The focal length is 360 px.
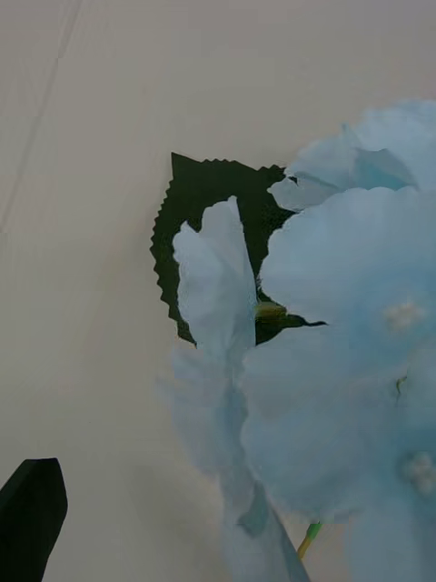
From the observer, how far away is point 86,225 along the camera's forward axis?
160mm

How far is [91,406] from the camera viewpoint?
16.4cm

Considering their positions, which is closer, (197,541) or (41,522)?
(41,522)

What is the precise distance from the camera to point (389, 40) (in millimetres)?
141

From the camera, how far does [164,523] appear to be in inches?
6.39

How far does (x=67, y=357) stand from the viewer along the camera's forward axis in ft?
0.539

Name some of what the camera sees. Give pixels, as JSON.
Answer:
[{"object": "pale petals", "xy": [335, 346]}]

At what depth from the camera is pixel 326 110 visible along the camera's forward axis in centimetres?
14.5

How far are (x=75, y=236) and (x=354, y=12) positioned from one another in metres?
0.149

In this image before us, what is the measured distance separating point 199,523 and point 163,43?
212mm

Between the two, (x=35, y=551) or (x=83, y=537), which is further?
(x=83, y=537)

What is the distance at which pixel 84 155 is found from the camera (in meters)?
0.158

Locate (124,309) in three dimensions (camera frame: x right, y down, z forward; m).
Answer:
(-0.039, 0.008, 0.160)

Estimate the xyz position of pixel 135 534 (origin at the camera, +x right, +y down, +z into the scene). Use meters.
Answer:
(-0.036, 0.113, 0.164)

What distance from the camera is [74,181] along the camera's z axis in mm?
160

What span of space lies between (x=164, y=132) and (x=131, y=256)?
0.056m

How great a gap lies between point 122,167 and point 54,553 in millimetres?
185
